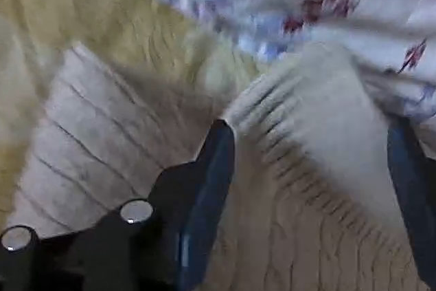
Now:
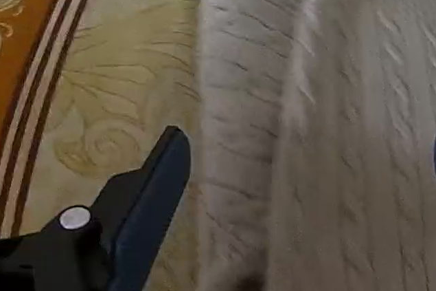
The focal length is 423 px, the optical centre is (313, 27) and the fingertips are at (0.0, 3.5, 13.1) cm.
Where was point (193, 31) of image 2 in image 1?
[7, 204]
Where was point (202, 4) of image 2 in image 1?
[30, 163]
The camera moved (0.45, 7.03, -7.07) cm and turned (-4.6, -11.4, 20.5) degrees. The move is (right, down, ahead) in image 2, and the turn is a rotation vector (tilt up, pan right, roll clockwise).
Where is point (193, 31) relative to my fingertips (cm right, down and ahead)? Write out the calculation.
In image 1: (7, 204)
Lens distortion: too large to triangulate
Estimated depth: about 18.6 cm
Right of the camera = (x - centre x) * depth / focal length = (193 - 313) * 18.6 / 423 = -5.3 cm
Down from the camera = (y - centre y) * depth / focal length = (31 - 27) * 18.6 / 423 = 0.2 cm
From the fingertips = (right, down, depth) - fingertips = (-5.3, 0.2, 18.6) - (0.0, 3.5, 13.1) = (-5.3, -3.3, 5.5) cm
Is that point where the fingertips would close? no
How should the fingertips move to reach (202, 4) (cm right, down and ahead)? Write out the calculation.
In image 1: (30, 163)
Lens distortion: too large to triangulate
Estimated depth: about 18.3 cm
Right of the camera = (x - centre x) * depth / focal length = (202 - 313) * 18.3 / 423 = -4.8 cm
Down from the camera = (y - centre y) * depth / focal length = (4 - 27) * 18.3 / 423 = -1.0 cm
From the fingertips = (right, down, depth) - fingertips = (-4.8, -1.0, 18.3) - (0.0, 3.5, 13.1) = (-4.8, -4.5, 5.2) cm
Is that point where the fingertips would close? no
